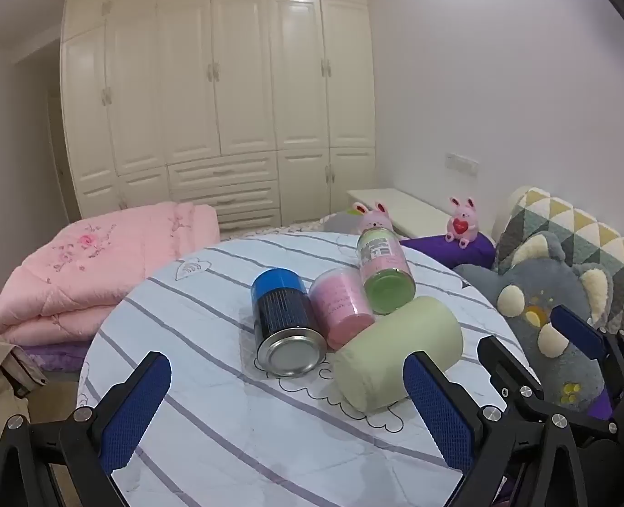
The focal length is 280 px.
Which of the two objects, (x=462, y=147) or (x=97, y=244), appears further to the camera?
(x=462, y=147)

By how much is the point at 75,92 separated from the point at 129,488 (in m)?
2.32

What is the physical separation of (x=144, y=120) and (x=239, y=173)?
2.652 feet

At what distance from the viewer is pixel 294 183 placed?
6.762 ft

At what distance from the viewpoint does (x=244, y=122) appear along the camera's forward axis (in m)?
1.76

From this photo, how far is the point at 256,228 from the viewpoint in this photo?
83.38 inches

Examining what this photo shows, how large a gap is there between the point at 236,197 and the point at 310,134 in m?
0.71

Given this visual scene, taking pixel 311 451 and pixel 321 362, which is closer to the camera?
pixel 311 451

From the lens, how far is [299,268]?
1.439 ft

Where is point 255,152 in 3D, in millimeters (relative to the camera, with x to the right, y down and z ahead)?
(-388, -721, 1882)

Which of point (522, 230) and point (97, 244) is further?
point (97, 244)

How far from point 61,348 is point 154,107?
161.1 centimetres

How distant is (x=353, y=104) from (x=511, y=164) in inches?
52.53

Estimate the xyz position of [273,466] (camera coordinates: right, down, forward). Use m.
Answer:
(-0.025, 0.158, 0.165)

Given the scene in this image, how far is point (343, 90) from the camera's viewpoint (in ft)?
6.05

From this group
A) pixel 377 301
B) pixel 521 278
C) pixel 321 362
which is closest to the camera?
pixel 321 362

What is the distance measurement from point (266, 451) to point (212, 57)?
208.2 centimetres

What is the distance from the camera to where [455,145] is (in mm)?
1275

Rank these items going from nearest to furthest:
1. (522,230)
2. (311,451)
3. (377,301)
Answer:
(311,451) < (377,301) < (522,230)

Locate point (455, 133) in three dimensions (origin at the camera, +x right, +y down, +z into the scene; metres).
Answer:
(0.766, -0.635, 1.249)

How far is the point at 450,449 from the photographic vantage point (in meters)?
0.06

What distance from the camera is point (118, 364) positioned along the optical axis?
242 mm

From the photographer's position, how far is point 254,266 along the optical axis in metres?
0.44
